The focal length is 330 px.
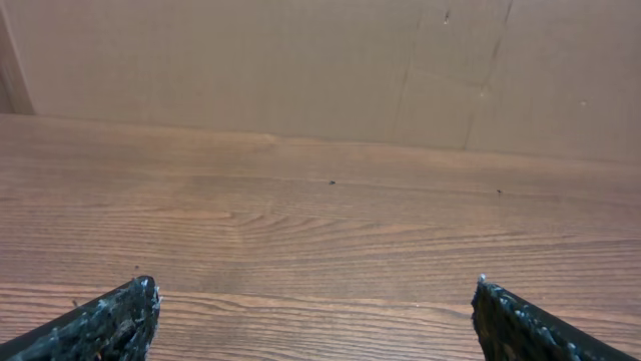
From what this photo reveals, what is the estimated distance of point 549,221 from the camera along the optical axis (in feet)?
1.460

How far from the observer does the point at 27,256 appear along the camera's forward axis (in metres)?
0.308

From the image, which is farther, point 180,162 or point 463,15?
point 463,15

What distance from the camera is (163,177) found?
1.473 feet

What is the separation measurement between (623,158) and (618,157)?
12mm

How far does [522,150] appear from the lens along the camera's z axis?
25.28 inches

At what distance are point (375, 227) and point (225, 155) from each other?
10.59 inches

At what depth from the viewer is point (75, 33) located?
1.730 feet

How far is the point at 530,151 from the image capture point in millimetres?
644

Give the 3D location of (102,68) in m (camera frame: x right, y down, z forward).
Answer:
(-0.377, -0.193, 0.555)

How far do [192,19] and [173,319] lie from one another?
460mm

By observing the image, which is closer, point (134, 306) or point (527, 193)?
point (134, 306)

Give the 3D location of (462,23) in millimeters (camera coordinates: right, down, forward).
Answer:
(231, -259, 531)

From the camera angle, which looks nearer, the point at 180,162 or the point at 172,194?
the point at 172,194

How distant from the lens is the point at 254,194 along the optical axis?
17.13 inches

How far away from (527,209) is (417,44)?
31.2 cm

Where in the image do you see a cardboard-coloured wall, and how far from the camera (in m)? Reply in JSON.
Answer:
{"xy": [301, 60], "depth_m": 0.555}

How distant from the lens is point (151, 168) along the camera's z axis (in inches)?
18.40
